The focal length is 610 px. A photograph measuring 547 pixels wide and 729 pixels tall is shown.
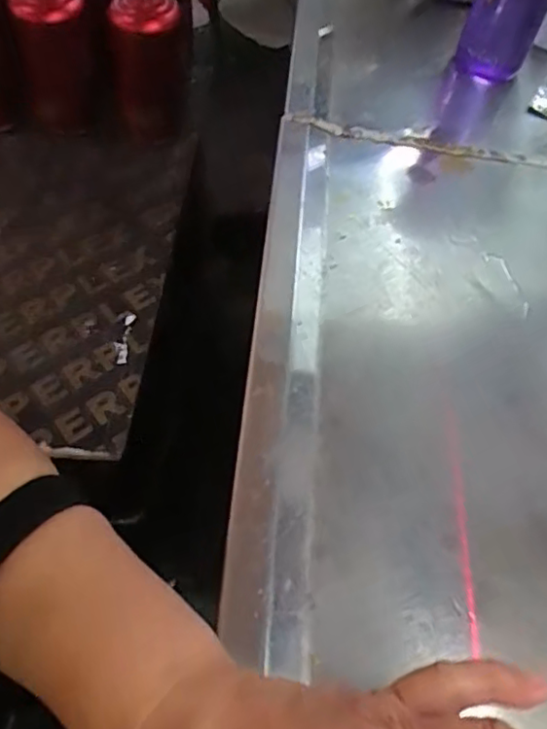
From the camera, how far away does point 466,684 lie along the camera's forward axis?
0.232 meters

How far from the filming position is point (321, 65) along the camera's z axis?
77.6cm

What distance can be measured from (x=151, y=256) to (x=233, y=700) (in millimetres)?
488

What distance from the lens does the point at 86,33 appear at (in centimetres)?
61.0

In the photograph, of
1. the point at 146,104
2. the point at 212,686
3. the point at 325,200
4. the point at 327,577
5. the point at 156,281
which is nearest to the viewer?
the point at 212,686

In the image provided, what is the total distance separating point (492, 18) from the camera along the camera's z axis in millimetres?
524

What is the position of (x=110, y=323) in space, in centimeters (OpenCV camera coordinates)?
(-15.8, -4.2, 59.4)

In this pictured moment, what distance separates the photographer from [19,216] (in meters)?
0.663

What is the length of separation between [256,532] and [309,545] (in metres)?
0.029

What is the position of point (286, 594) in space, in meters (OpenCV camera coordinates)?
(0.007, 0.111, 0.312)

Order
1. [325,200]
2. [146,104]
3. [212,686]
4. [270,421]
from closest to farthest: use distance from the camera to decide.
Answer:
1. [212,686]
2. [270,421]
3. [325,200]
4. [146,104]

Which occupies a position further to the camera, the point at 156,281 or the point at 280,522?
the point at 156,281

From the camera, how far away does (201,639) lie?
24.6 centimetres

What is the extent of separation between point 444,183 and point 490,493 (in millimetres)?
331

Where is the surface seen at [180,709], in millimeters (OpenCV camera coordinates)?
(-30, 113, 218)

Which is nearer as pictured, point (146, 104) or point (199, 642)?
point (199, 642)

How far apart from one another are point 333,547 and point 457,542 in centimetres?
6.7

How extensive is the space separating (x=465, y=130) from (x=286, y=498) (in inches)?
18.26

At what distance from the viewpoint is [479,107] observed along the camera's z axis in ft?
1.935

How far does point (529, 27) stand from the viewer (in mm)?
543

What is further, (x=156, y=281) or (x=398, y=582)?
(x=156, y=281)

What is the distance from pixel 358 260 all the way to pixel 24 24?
474 mm

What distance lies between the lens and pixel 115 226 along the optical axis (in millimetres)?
671
